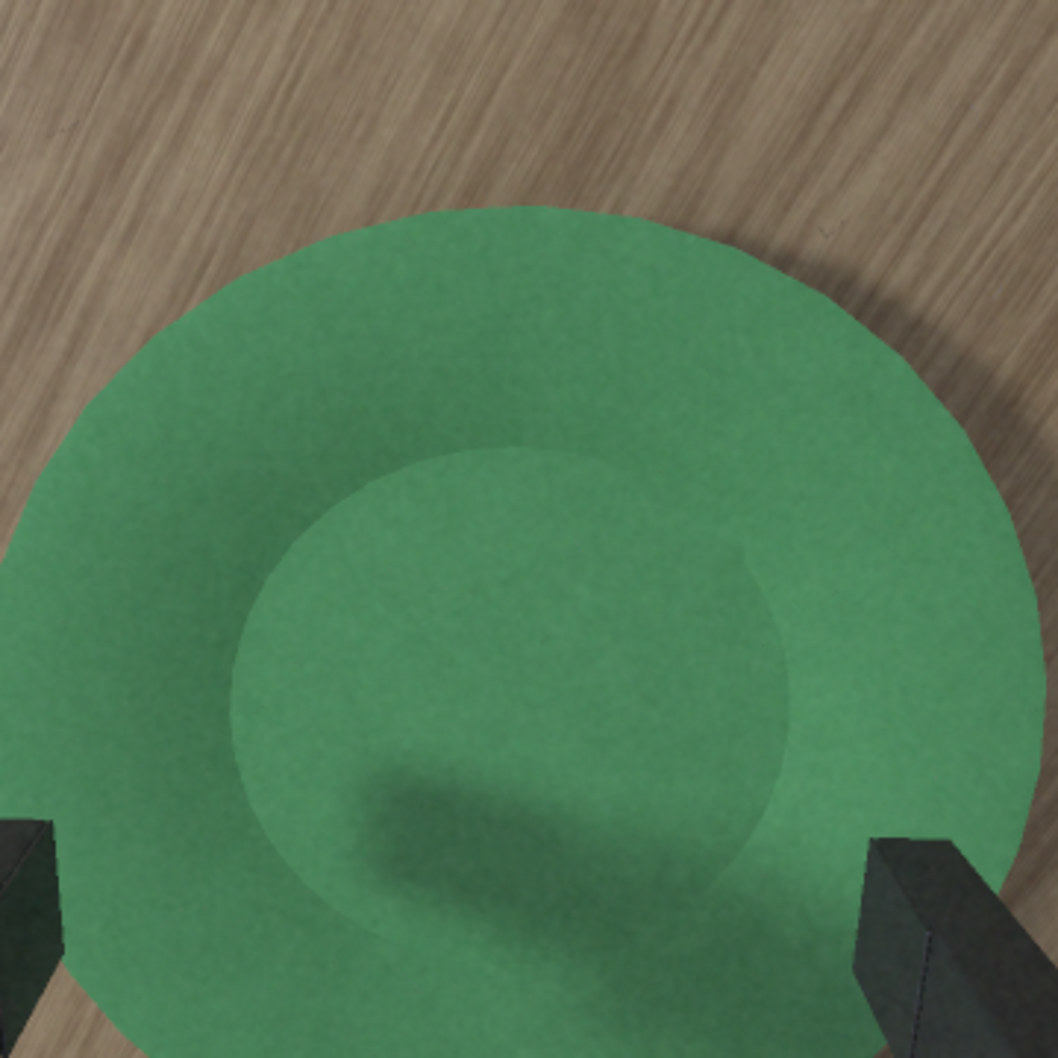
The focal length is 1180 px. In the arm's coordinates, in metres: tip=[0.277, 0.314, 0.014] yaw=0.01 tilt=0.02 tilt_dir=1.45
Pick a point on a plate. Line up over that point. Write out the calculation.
Plate: pixel (506, 653)
Where the gripper would land: (462, 744)
Gap right in the picture ~ 0.006 m
Gap up in the picture ~ 0.015 m
Picture right, in the arm's axes = (cos(yaw), sin(yaw)) = (cos(0.01), sin(0.01)) = (1.000, 0.010)
Picture up, in the arm's axes = (-sin(yaw), cos(yaw)) = (-0.010, 1.000)
Move = gap right * picture right + gap up * picture up = 0.006 * (1.000, 0.010) + 0.015 * (-0.010, 1.000) = (0.006, 0.015) m
New position = tip + move = (0.277, 0.314) + (0.006, 0.015) = (0.283, 0.329) m
Distance to move = sqrt(0.006**2 + 0.015**2) = 0.016 m
Lined up to begin with (within 0.02 m)? 0.016 < 0.02, so yes
